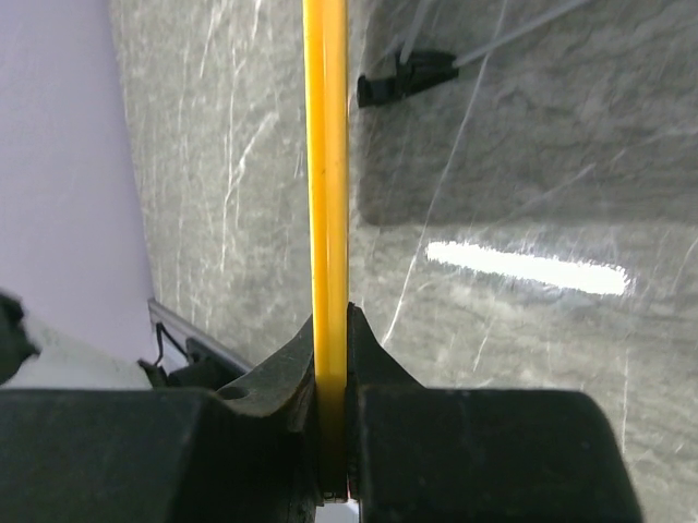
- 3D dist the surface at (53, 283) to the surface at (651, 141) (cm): 86.1
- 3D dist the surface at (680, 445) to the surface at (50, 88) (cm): 89.3
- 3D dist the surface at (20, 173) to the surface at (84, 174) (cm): 8.9
